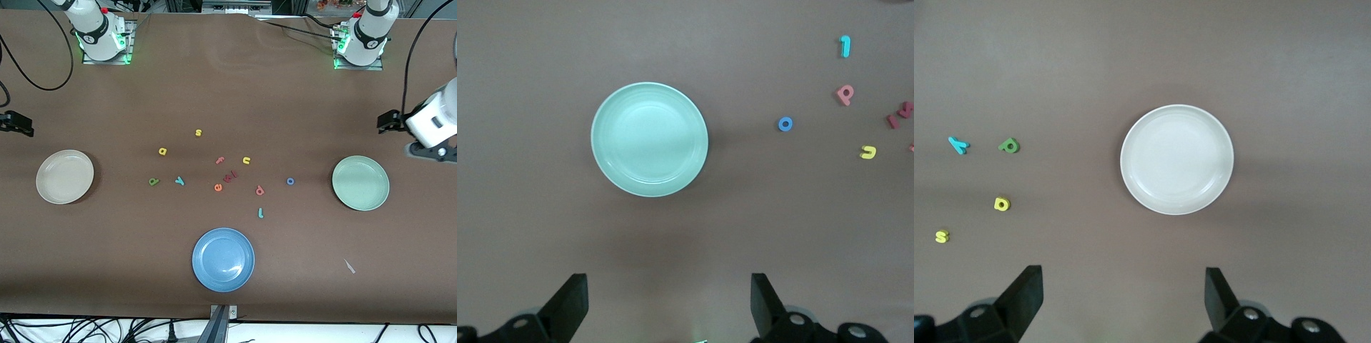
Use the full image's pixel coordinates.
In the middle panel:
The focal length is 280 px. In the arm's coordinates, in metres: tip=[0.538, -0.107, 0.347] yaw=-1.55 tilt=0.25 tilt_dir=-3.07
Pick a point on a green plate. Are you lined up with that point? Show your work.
Green plate: at (650, 139)
Spot straight below the gripper: (678, 144)
Gap right in the image ≈ -0.049 m
Gap up in the image ≈ 0.011 m
Image right, in the arm's axes = (cos(yaw), sin(yaw)) = (cos(-1.55), sin(-1.55)) = (0.021, -1.000)
Image up, in the arm's axes = (-sin(yaw), cos(yaw)) = (1.000, 0.021)
Move = gap right · image right + gap up · image up = -0.049 · (0.021, -1.000) + 0.011 · (1.000, 0.021) = (0.010, 0.049) m
Target = tip + move = (0.538, -0.107) + (0.010, 0.049) = (0.548, -0.058) m
Length of the move = √(0.010² + 0.049²) = 0.050 m
Lined up (within 0.02 m)? 0.050 ≥ 0.02, so no
